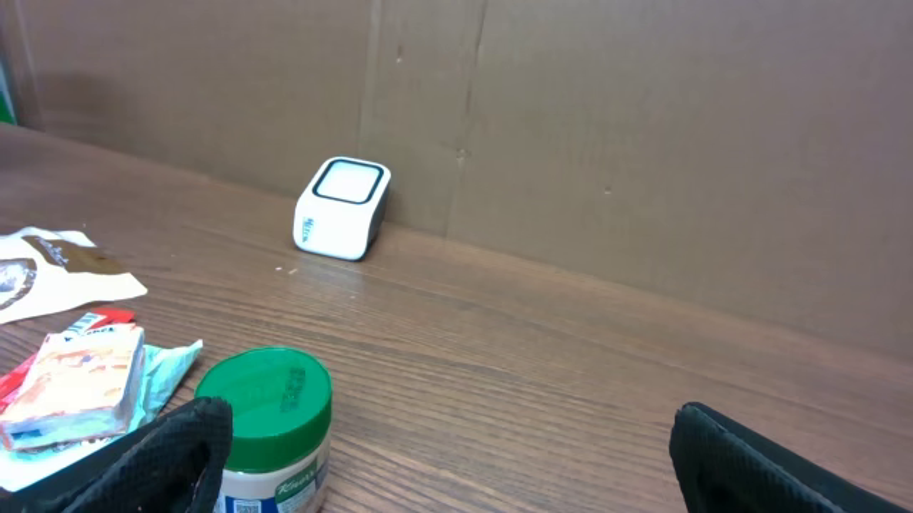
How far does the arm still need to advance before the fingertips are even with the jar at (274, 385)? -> 115 mm.
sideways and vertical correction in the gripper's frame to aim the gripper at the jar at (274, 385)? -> Left by 92 mm; down by 89 mm.
